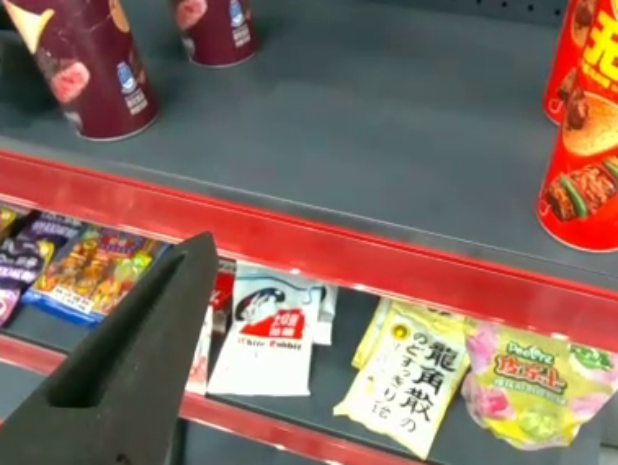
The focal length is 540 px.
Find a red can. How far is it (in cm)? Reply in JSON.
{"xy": [211, 18], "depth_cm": 43.1}
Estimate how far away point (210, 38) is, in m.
0.445
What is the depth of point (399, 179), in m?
0.365
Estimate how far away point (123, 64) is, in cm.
36.0
